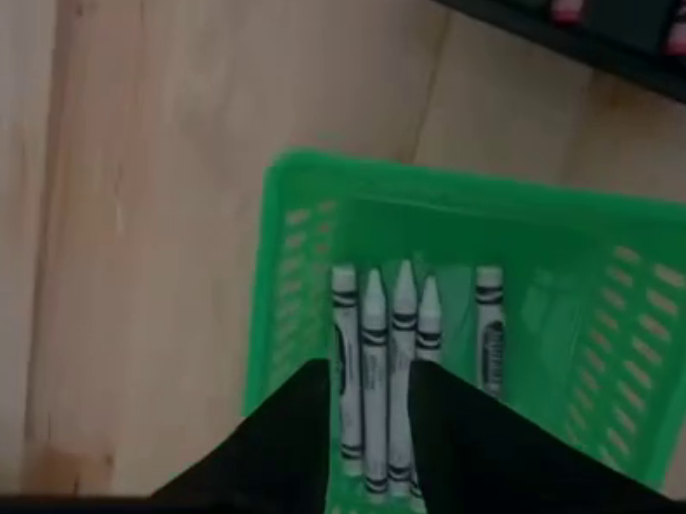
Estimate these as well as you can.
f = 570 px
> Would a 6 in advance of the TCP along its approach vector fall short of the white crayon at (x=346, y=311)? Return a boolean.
false
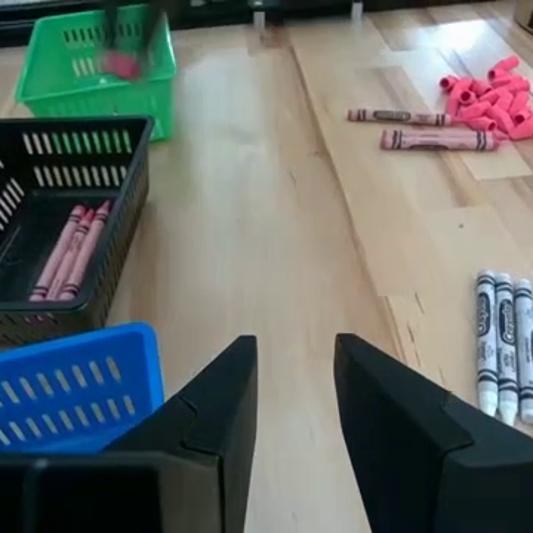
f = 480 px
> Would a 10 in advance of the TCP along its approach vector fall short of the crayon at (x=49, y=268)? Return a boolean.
false
